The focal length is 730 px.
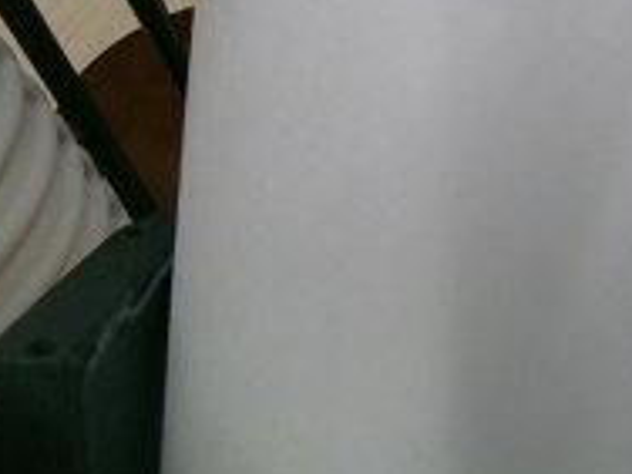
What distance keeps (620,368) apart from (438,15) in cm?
2.6

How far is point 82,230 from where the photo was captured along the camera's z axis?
0.160m

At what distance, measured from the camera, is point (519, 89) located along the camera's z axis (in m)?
0.046

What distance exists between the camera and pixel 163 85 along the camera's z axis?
0.871 feet

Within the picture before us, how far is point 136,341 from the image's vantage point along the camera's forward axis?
0.224 feet

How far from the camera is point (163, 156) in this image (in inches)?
9.56

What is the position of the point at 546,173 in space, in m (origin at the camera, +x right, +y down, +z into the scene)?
(0.015, -0.004, 0.046)

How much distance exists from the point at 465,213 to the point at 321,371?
1.5 cm

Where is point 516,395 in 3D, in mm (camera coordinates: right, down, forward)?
(13, 10, 47)

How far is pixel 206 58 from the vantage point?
0.062 metres

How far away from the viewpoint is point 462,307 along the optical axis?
48mm

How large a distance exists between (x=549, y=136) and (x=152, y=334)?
0.042 metres

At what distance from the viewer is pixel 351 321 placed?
0.052 meters

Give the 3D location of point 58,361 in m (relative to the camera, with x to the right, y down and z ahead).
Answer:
(-0.019, 0.009, 0.059)

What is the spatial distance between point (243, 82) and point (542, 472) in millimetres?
36

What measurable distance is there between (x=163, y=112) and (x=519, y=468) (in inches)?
8.91

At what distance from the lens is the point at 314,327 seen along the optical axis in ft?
0.174

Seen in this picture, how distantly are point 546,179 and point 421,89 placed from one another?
10mm
